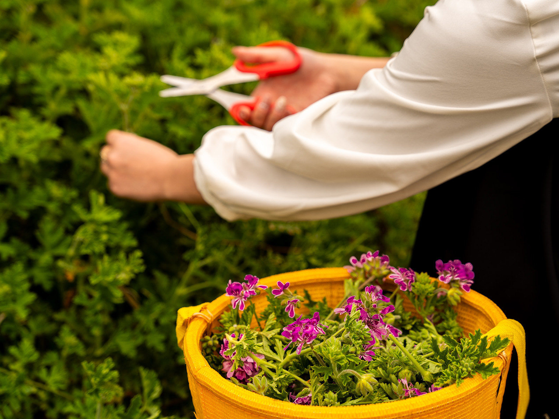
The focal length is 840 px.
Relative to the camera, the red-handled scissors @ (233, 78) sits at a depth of 107.2 cm.
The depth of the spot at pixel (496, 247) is 84.7 cm.
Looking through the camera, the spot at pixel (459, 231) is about 88.5 cm away.
